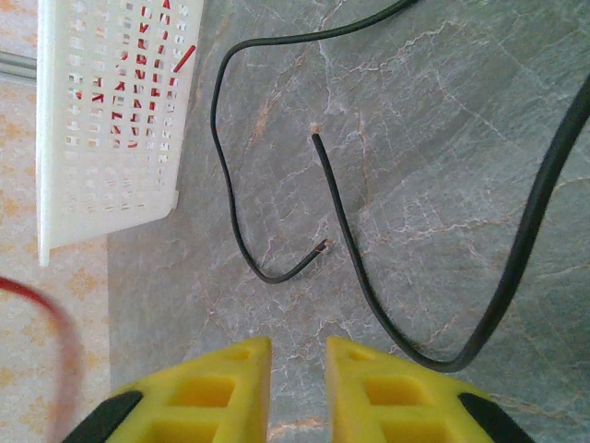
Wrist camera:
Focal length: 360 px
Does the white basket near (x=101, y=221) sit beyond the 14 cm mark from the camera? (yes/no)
Yes
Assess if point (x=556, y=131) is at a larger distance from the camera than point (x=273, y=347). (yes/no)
No
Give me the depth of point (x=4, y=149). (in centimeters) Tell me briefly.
About 64.0 cm from the camera.
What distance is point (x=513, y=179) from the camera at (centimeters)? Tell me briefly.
10.5 cm, roughly.
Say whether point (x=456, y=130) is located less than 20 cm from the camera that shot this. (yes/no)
Yes
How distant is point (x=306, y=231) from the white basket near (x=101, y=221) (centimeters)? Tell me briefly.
Somewhere around 20.1 cm.
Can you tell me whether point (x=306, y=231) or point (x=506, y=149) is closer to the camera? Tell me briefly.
Point (x=506, y=149) is in front.
